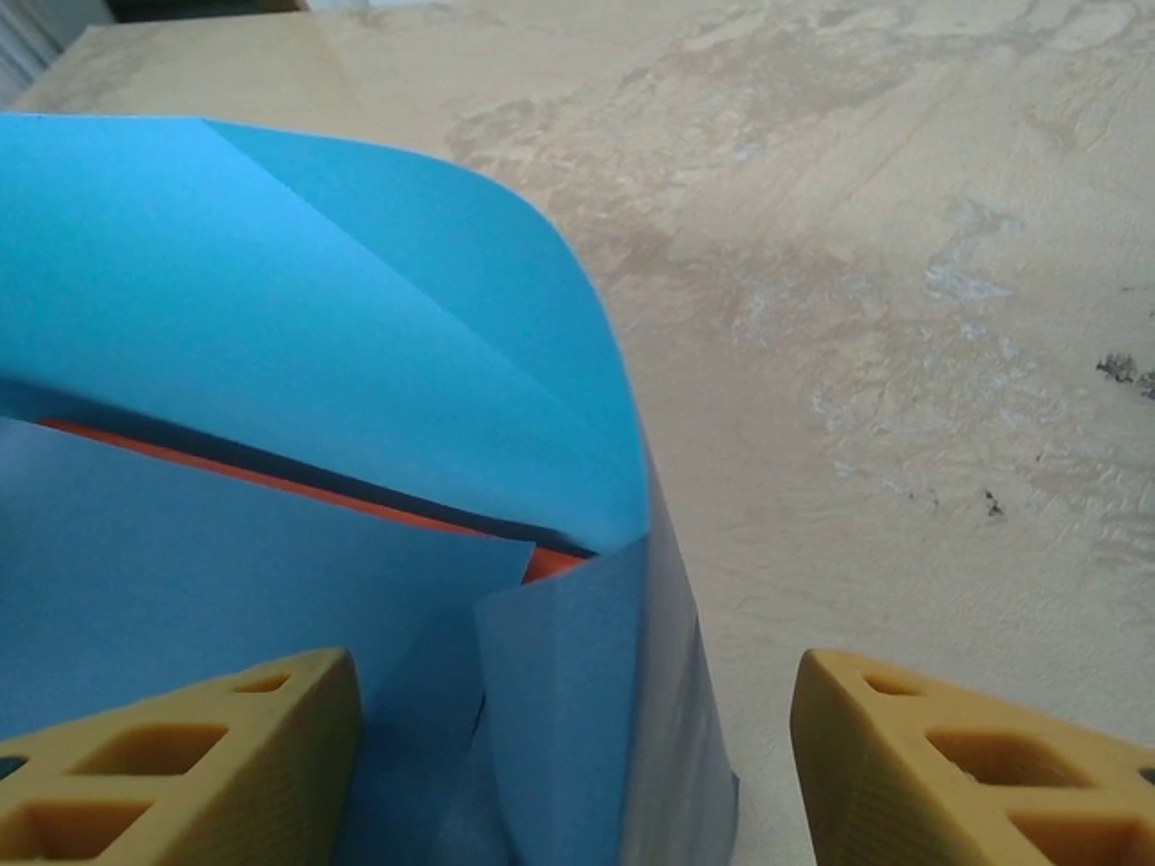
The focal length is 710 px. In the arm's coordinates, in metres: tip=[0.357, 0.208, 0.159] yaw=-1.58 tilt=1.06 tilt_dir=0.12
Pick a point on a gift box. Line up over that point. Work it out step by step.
Gift box: pixel (318, 406)
Spot straight below the gripper: (578, 685)
Offset right in the picture ≈ -0.030 m
Offset up in the picture ≈ 0.031 m
Picture right, in the arm's axes = (cos(yaw), sin(yaw)) = (cos(-1.58), sin(-1.58)) = (-0.009, -1.000)
Picture up, in the arm's axes = (-sin(yaw), cos(yaw)) = (1.000, -0.009)
Move = offset right × picture right + offset up × picture up = -0.030 × (-0.009, -1.000) + 0.031 × (1.000, -0.009) = (0.031, 0.030) m
Goal = tip + move = (0.357, 0.208) + (0.031, 0.030) = (0.388, 0.238) m
Length of the move = √(0.031² + 0.030²) = 0.043 m
Already lined up (within 0.02 m)? 0.043 ≥ 0.02, so no
